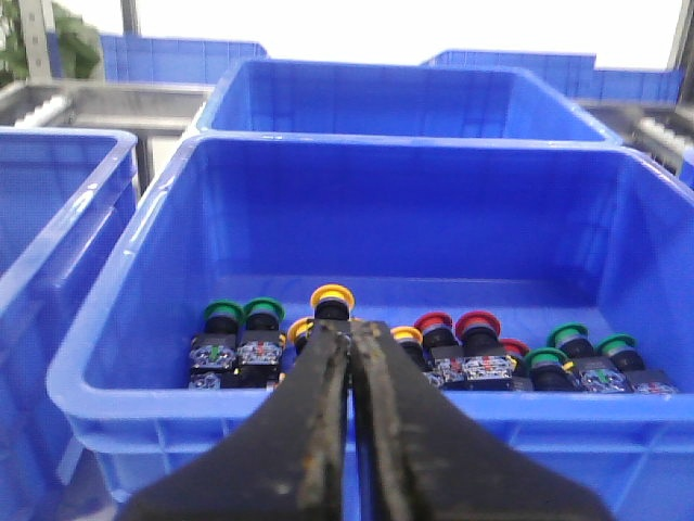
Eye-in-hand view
* **Euclidean distance the crate located at (110, 359) to the spot at pixel (319, 76):** 23 inches
* **the crate located at (110, 359) range from camera:** 11 inches
* **sensor-to-spot at pixel (319, 76) distance:** 30 inches
* **deeper object, the spot at pixel (284, 390) vs the spot at pixel (358, 105):** the spot at pixel (358, 105)
